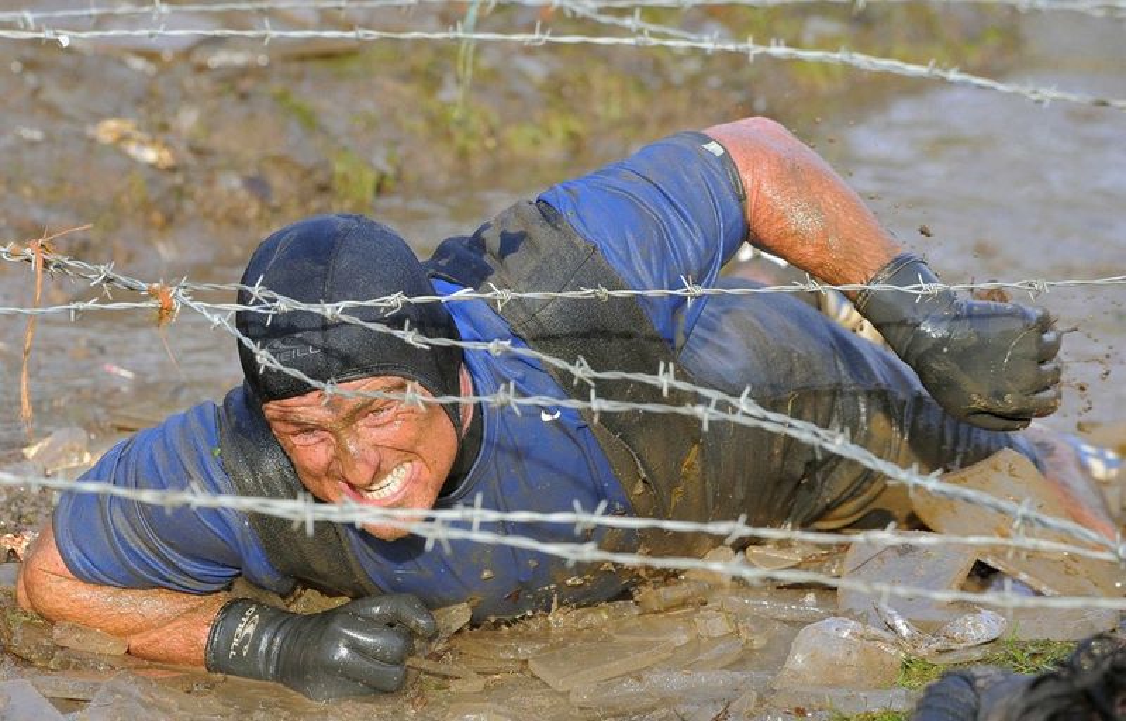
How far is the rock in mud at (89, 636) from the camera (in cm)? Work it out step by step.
Edges: (51, 632), (127, 650)
Actual size: about 22.2 cm
Size in pixels = sqrt((127 - 51)^2 + (650 - 632)^2) = 78 px
Focal length: about 2980 px
Depth = focal length * actual size / size in pixels = 2980 * 22.2 / 78 = 848.2 cm
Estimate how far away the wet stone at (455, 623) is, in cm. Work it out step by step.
Edges: (435, 625), (472, 615)
Actual size: about 11.1 cm
Size in pixels = sqrt((472 - 435)^2 + (625 - 615)^2) = 38 px
Depth = focal length * actual size / size in pixels = 2980 * 11.1 / 38 = 870.5 cm
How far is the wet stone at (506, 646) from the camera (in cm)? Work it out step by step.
Edges: (452, 643), (561, 643)
Actual size: about 32.0 cm
Size in pixels = 561 - 452 = 109 px
Depth = focal length * actual size / size in pixels = 2980 * 32.0 / 109 = 874.9 cm
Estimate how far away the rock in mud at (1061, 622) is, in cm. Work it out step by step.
Edges: (1002, 615), (1120, 615)
Actual size: about 32.5 cm
Size in pixels = 1120 - 1002 = 118 px
Depth = focal length * actual size / size in pixels = 2980 * 32.5 / 118 = 820.8 cm
